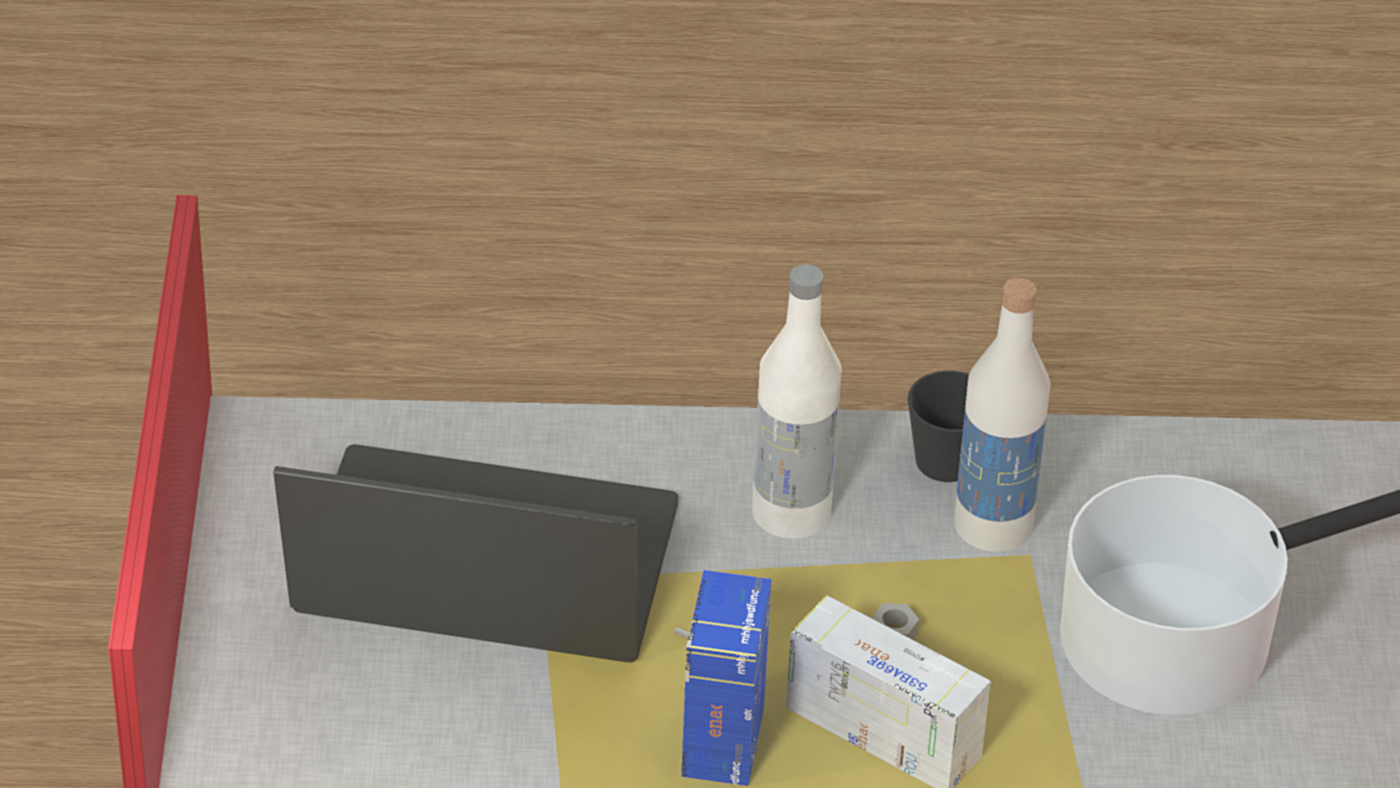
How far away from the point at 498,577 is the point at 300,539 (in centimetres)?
18.4

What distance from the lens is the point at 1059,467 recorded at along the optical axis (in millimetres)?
3861

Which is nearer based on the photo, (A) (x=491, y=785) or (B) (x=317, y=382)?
(A) (x=491, y=785)

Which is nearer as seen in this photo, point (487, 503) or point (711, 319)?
point (487, 503)

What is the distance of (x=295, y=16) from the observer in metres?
5.340

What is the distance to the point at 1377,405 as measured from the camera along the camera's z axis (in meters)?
4.840

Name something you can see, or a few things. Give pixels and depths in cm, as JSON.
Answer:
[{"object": "box", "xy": [887, 694], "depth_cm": 351.6}, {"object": "bottle", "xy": [797, 418], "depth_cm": 367.1}]

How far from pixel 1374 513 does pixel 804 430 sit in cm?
53.0

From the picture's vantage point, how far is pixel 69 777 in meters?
4.341

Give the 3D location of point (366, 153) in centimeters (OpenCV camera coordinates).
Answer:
(-43.2, -31.2, 513.4)

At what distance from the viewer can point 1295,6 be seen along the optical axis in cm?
542.1

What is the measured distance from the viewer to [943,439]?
3.788 metres

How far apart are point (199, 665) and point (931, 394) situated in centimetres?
75.8

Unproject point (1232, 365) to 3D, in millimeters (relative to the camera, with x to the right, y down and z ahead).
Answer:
(657, -35, 4885)

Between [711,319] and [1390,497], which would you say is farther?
[711,319]

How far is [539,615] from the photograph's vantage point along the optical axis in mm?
3619

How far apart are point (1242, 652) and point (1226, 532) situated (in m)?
0.156

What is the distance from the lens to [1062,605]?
12.066 feet
